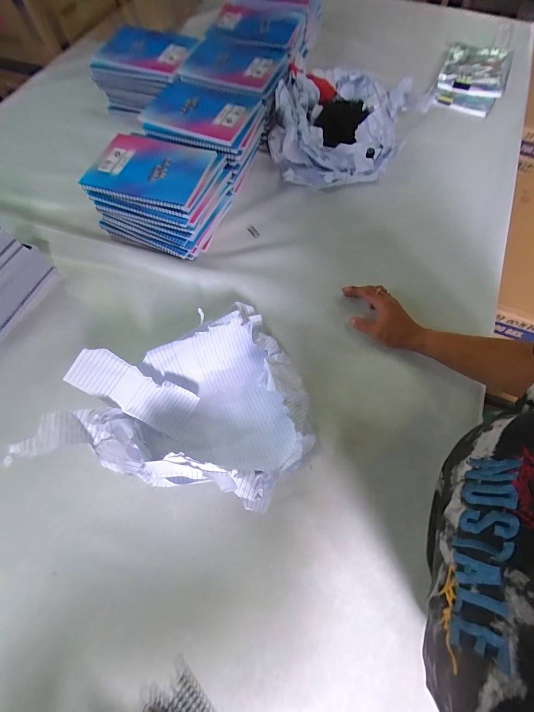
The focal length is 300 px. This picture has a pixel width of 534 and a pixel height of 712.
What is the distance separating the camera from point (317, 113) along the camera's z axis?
2.093ft

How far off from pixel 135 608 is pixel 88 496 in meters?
0.15

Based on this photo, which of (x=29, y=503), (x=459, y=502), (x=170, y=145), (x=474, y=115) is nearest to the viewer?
(x=459, y=502)

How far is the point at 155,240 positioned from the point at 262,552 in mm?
534

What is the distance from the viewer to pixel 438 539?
265mm

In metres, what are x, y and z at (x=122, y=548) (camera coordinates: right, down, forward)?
(-0.193, 0.257, 0.406)

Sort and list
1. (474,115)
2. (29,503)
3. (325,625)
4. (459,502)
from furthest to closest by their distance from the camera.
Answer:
(474,115), (29,503), (325,625), (459,502)

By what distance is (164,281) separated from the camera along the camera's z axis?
557 millimetres

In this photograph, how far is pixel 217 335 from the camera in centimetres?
47.0

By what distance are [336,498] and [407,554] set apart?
4.24 inches

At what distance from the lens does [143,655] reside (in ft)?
1.18

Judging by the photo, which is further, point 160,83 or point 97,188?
point 160,83

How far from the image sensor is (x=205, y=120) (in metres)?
0.59

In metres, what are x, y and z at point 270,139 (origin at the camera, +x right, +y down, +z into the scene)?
(0.008, -0.474, 0.664)

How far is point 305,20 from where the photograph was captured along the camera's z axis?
27.90 inches

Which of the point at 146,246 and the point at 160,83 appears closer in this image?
the point at 146,246

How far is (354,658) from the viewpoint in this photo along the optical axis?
1.172ft

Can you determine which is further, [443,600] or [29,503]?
[29,503]

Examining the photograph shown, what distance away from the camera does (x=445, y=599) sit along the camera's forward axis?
22.5 cm

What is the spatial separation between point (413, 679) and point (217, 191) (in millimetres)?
759

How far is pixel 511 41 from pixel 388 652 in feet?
4.43

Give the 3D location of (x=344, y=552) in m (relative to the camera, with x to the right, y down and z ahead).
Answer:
(0.101, 0.257, 0.398)

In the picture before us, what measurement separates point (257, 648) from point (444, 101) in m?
1.12
